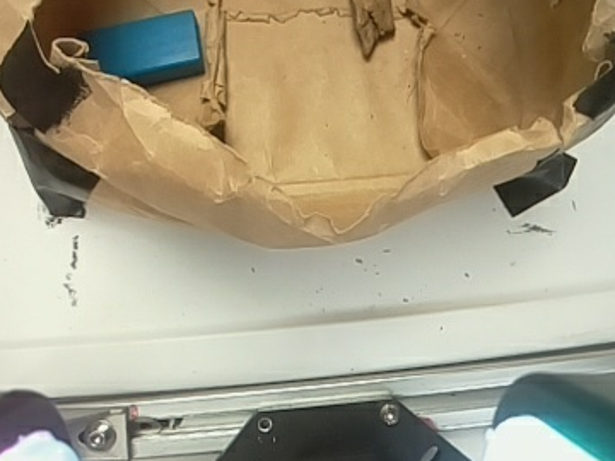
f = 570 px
1. Can you tell how far the spot at x=479, y=420 is from the camera? Round it.
0.29 m
2. Is the separation between the spot at x=393, y=443 and the camera under 0.5 m? Yes or no?
yes
3. If I'm looking through this camera, how far away is the spot at x=515, y=17? Round it.
0.30 m
4. From the camera, how far is the spot at x=127, y=215? Round it.
0.29 m
5. Less than 0.39 m from the camera: is that where the spot at x=322, y=434 is? Yes or no?
yes
6. Tell me how far it is between the spot at x=426, y=396 and the spot at x=393, y=443. Round it.
0.03 m
